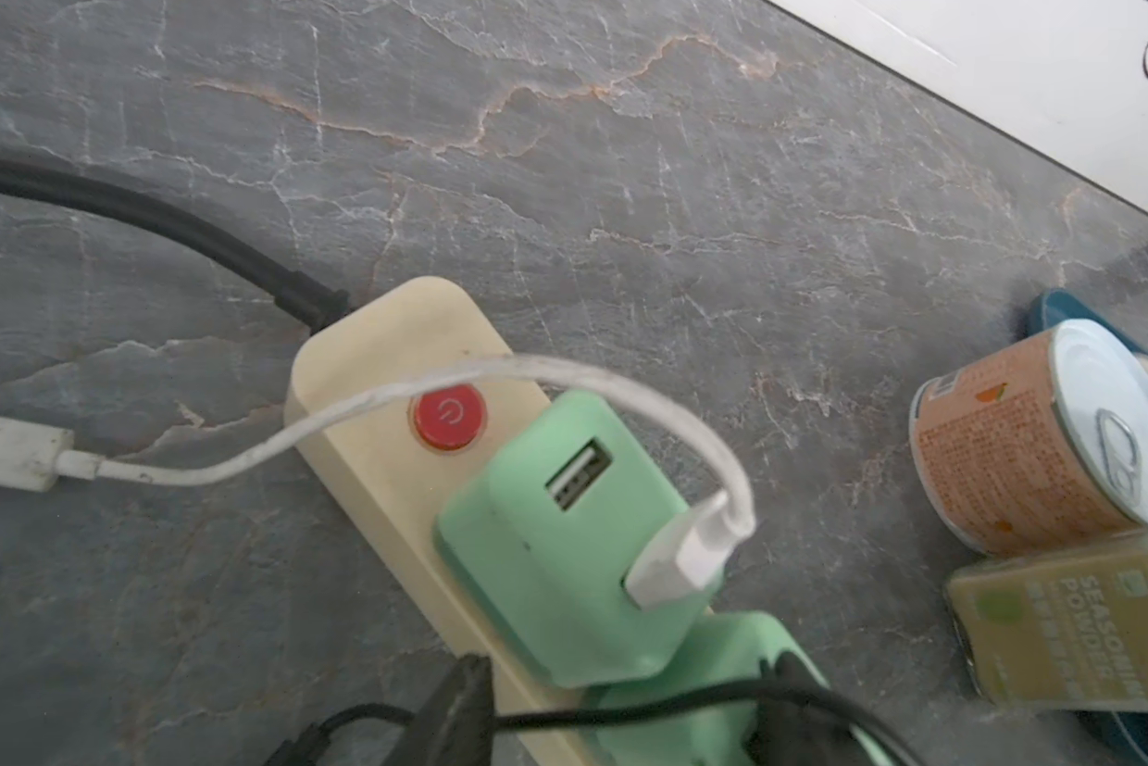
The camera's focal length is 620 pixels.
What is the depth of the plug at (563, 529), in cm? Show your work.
Real size ≈ 3.9 cm
Edge pixels: (499, 451), (670, 659)
Size in pixels = sqrt((670 - 499)^2 + (659 - 451)^2) = 269 px
Distance = focal length * real size / size in pixels = 620 * 3.9 / 269 = 9.0 cm
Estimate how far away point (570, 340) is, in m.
0.20
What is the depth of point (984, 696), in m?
0.22
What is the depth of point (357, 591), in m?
0.14
